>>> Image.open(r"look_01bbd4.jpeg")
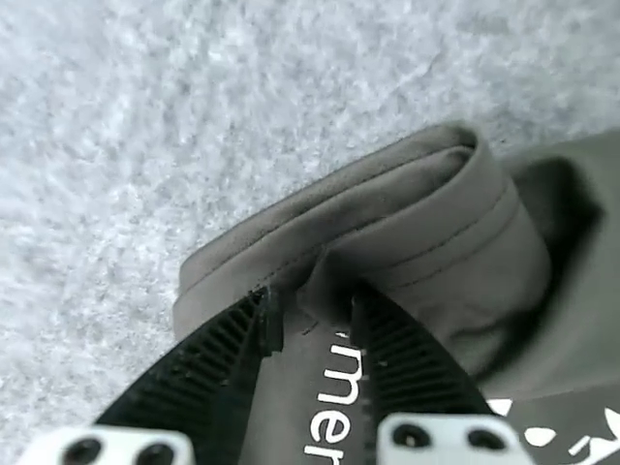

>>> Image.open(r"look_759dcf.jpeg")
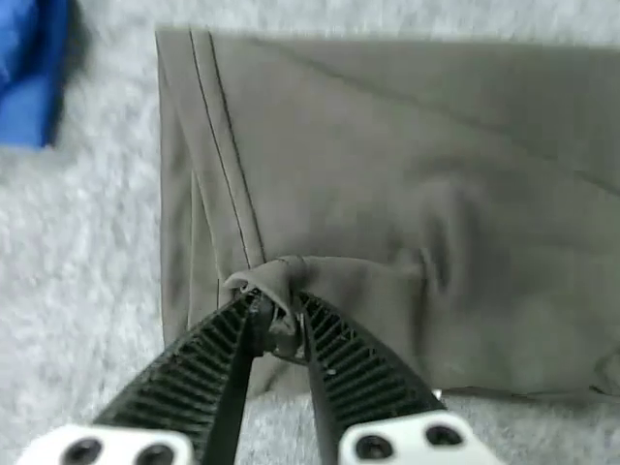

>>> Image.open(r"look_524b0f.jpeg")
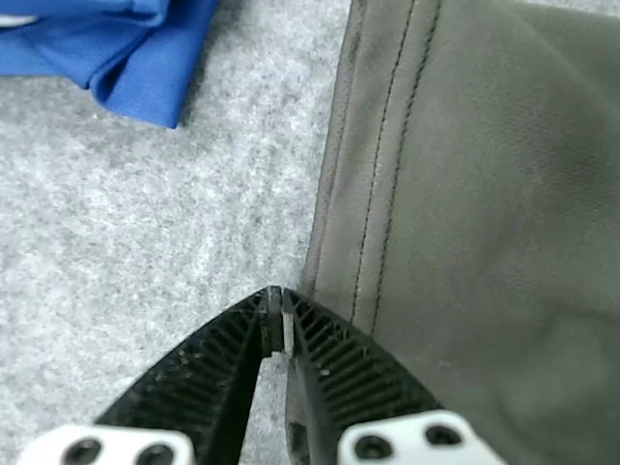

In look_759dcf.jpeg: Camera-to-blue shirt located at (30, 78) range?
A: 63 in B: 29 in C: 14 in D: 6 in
D
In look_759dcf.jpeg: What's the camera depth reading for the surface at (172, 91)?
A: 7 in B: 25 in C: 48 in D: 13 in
A
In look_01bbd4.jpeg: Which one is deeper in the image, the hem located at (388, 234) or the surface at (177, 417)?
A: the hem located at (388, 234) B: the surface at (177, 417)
A
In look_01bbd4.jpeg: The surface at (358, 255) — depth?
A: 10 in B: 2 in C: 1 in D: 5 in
D
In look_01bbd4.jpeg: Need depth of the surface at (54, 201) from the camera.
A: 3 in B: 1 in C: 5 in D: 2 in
C
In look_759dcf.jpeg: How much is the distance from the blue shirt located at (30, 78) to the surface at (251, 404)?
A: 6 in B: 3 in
A
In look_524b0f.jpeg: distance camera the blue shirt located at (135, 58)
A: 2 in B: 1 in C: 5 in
C
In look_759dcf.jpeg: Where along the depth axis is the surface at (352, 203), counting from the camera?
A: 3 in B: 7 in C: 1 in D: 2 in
B
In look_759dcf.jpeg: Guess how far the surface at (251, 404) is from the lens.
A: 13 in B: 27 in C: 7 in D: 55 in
C
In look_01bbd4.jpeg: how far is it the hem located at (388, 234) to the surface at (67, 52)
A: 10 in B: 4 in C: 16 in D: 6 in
B
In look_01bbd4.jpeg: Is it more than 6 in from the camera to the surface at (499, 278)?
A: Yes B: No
B
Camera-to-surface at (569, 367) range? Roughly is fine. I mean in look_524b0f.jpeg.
5 in.
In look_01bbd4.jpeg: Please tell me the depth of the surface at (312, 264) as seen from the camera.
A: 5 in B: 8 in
A
